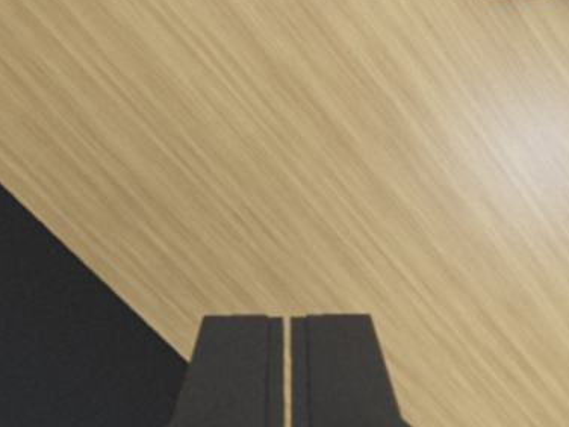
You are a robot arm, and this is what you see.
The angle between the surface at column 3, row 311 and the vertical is 0°.
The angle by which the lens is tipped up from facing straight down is 25°.
